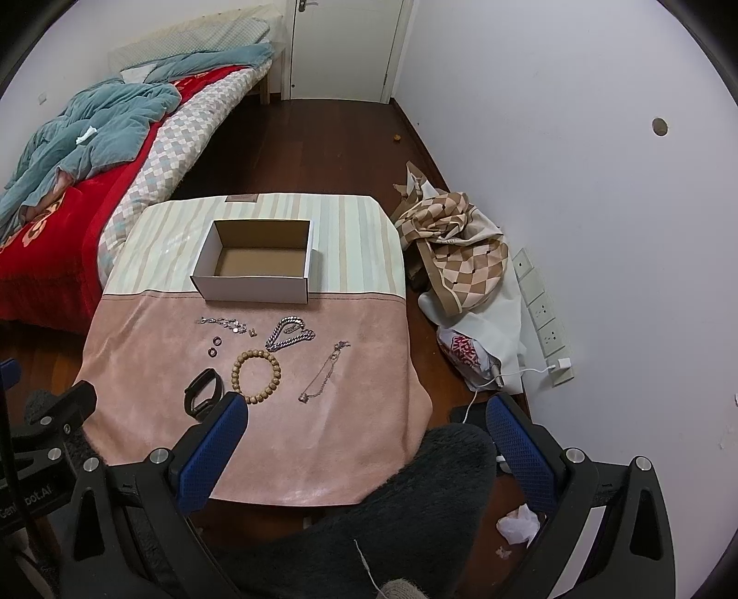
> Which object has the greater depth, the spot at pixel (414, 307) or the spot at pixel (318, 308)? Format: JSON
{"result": "spot at pixel (414, 307)"}
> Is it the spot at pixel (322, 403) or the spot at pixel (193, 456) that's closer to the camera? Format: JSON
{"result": "spot at pixel (193, 456)"}
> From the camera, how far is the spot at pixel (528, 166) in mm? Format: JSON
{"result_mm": 710}
